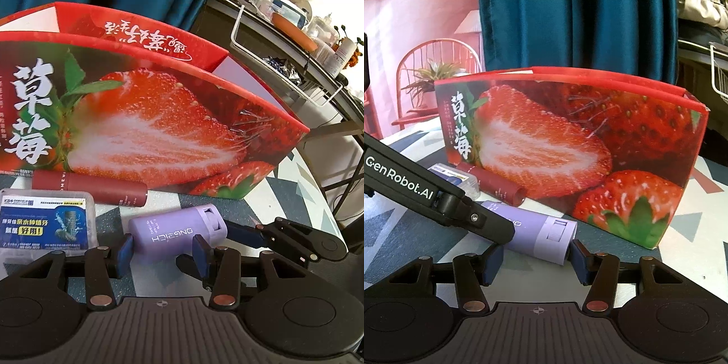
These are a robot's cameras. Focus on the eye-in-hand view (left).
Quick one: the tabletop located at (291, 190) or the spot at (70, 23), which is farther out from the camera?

The tabletop located at (291, 190)

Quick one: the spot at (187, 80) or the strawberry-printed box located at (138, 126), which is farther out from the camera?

The strawberry-printed box located at (138, 126)

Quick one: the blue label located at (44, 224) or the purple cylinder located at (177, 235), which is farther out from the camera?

The purple cylinder

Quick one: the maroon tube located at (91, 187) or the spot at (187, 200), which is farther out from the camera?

The spot at (187, 200)

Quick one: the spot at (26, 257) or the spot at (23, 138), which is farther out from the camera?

The spot at (23, 138)

